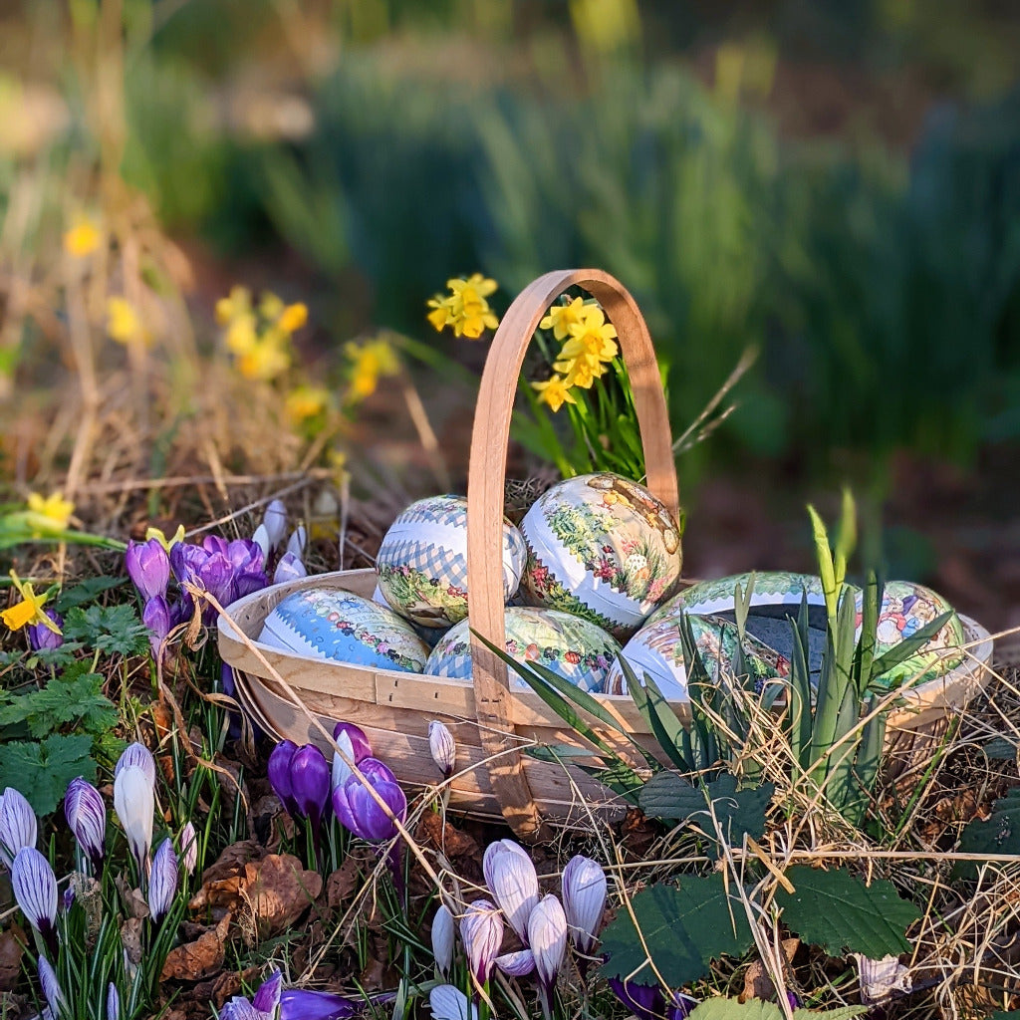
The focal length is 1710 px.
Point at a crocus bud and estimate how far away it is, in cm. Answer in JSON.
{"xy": [36, 892], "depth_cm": 62.3}
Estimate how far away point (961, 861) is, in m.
0.644
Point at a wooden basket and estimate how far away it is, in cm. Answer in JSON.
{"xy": [487, 691], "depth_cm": 64.1}
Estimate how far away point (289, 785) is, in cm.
67.1
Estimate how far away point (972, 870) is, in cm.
64.0
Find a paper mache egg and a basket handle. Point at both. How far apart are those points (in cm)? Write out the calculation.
Paper mache egg: at (538, 646), depth ~ 69.5 cm
Basket handle: at (492, 502), depth ~ 63.6 cm
Offset across the image ~ 6.1 cm
Depth offset = 69.5 - 63.6 = 5.9 cm
Straight-line distance = sqrt(offset across the image**2 + depth offset**2) = sqrt(6.1**2 + 5.9**2) = 8.5 cm
